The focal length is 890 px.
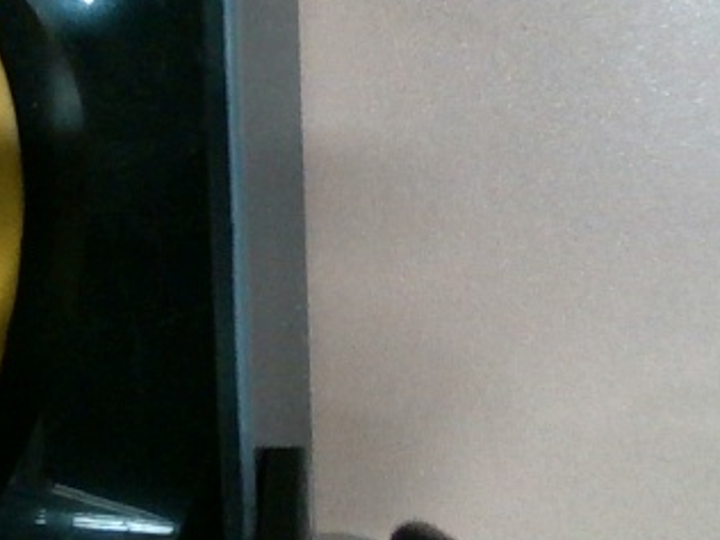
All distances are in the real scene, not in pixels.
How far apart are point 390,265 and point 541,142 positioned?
4.7cm

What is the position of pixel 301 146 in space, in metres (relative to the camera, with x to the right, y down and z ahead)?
(-0.014, -0.029, 0.207)

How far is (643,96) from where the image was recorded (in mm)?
208

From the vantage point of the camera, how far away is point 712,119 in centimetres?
20.8

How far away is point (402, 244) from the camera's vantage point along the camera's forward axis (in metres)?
0.22

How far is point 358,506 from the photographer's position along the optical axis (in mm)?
235

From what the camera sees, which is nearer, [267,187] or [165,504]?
[267,187]

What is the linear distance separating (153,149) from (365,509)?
10.7cm

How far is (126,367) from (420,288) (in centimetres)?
7.9

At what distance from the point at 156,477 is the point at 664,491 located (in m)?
0.13

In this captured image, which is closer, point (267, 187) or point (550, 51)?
point (267, 187)

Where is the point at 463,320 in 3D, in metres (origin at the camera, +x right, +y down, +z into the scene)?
(0.025, 0.012, 0.223)

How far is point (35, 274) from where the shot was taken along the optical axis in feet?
0.75

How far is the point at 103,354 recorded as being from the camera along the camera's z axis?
0.760 feet

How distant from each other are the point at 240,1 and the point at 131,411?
0.467ft

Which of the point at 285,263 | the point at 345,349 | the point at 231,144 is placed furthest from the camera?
the point at 345,349

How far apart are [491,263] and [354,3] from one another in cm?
7.2

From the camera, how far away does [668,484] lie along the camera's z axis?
226 mm

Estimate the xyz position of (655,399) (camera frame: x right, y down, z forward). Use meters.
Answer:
(0.071, 0.031, 0.223)

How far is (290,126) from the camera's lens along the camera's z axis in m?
0.18

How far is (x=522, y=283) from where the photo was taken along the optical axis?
220 millimetres

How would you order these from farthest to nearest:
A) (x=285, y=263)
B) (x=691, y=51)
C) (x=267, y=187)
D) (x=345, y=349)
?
1. (x=345, y=349)
2. (x=691, y=51)
3. (x=285, y=263)
4. (x=267, y=187)

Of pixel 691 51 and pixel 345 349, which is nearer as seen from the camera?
pixel 691 51
